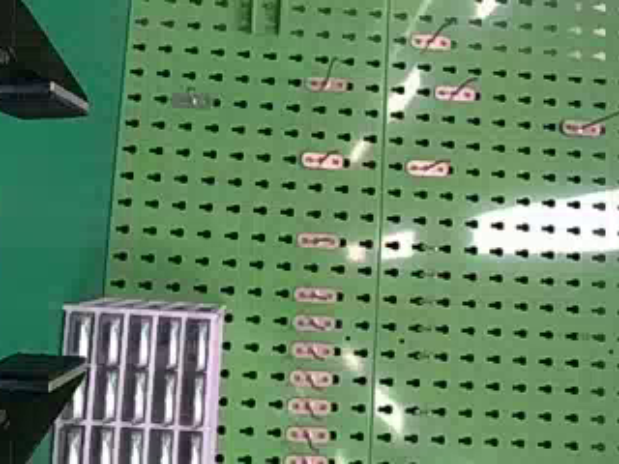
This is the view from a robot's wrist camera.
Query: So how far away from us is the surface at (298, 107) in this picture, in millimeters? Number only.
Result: 813
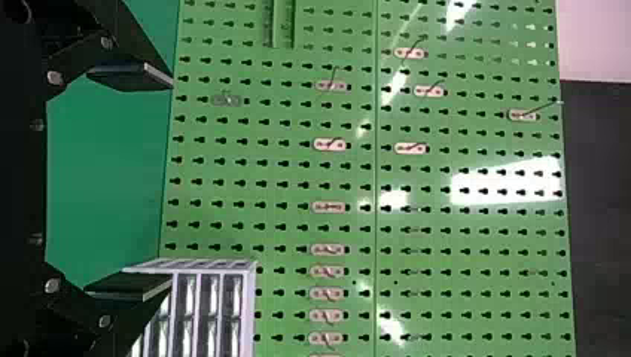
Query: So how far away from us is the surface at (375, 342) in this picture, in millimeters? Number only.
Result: 738
